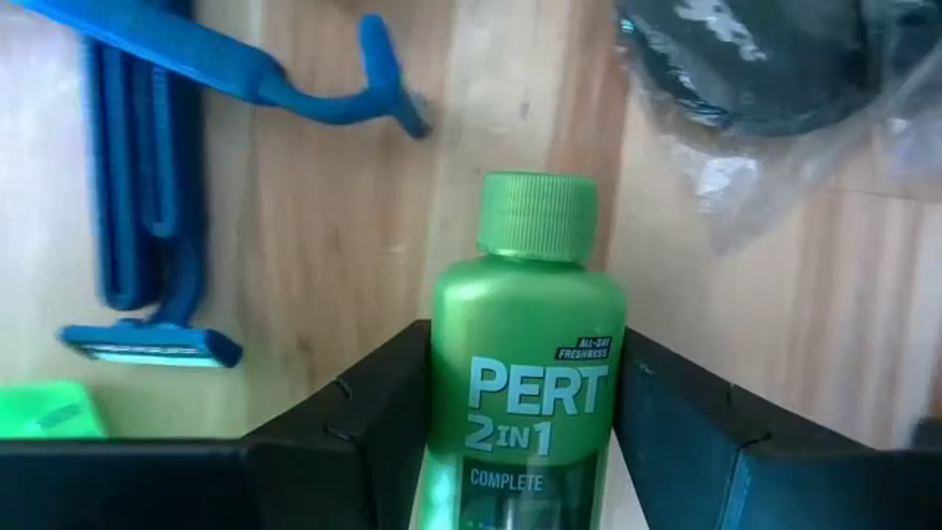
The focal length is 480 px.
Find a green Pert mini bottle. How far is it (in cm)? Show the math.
Position in the image: (527, 311)
Edge pixels: (432, 348), (618, 359)
Apparent span = √((618 - 432)² + (359 - 348)²) = 186 px
Actual span ≈ 3.5 cm
Depth = focal length · actual span / apparent span = 480 · 3.5 / 186 = 9.0 cm
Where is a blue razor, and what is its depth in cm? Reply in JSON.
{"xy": [133, 24], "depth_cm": 9.3}
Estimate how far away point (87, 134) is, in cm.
10.2
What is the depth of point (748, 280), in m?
0.118
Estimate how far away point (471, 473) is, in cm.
8.7
